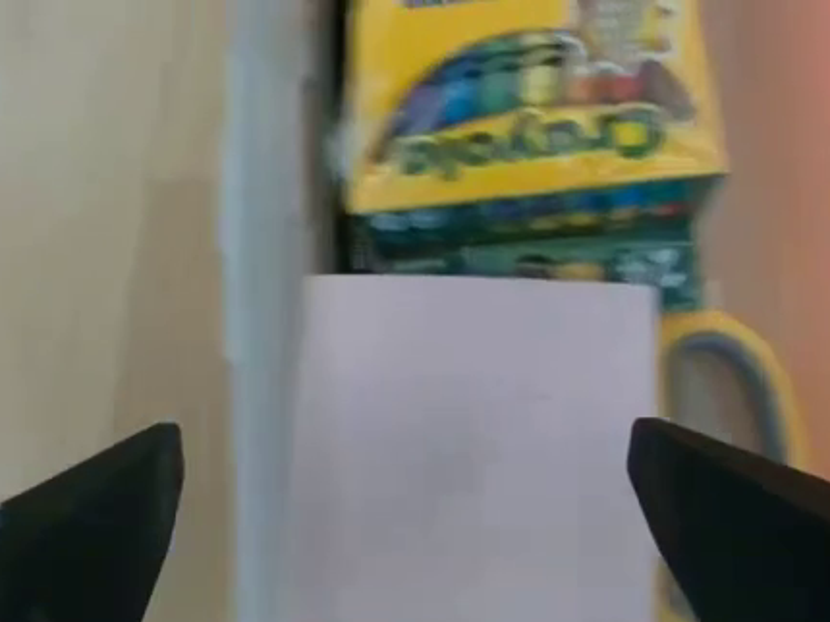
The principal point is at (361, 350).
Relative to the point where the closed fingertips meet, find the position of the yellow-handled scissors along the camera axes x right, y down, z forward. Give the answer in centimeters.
(6.7, -2.1, 2.7)
